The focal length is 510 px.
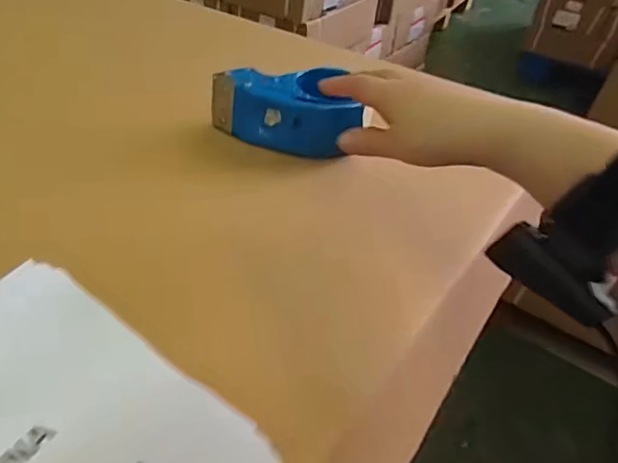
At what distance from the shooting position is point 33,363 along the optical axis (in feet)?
0.959

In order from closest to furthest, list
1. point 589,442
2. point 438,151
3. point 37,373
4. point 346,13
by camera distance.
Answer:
point 37,373, point 438,151, point 589,442, point 346,13

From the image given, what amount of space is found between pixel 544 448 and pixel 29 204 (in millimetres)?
1452

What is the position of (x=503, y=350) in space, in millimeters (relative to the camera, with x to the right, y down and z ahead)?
(544, 347, 1590)

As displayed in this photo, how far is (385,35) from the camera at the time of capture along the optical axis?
2096mm

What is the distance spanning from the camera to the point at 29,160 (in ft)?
2.416

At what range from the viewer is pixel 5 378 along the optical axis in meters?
0.283

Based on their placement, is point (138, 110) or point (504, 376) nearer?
point (138, 110)

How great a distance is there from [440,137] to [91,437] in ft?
0.931

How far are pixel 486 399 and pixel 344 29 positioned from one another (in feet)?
4.200

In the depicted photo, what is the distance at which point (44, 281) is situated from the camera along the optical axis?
333 mm

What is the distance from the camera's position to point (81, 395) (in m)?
0.283

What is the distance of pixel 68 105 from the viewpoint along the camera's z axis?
30.64 inches

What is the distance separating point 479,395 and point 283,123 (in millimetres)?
1300

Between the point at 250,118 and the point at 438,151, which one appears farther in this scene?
the point at 250,118

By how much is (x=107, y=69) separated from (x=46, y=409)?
684mm

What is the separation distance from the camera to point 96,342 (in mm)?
310

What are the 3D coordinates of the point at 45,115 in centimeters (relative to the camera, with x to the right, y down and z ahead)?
(-42.6, -18.8, 76.0)

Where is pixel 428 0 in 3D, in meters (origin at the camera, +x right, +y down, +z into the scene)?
(0.467, -0.956, 2.235)

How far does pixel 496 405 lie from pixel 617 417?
28.1 centimetres

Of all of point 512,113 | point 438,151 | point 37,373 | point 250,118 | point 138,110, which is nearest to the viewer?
point 37,373

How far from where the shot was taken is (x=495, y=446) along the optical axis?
148.3 cm

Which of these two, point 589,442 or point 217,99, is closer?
point 217,99
